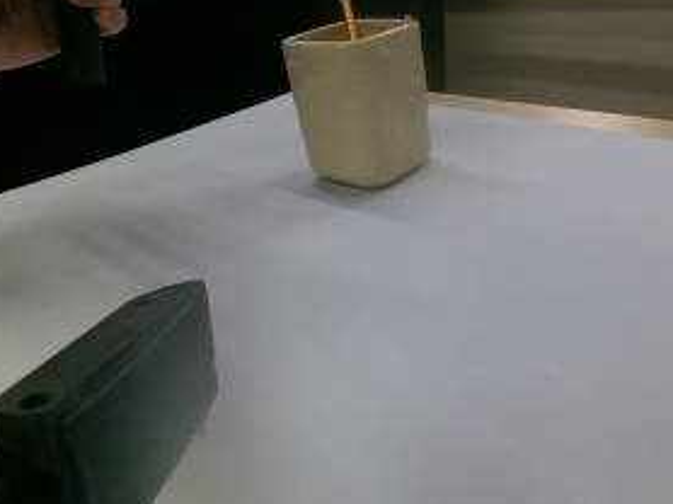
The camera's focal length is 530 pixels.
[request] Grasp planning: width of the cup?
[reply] Approximately 97 mm
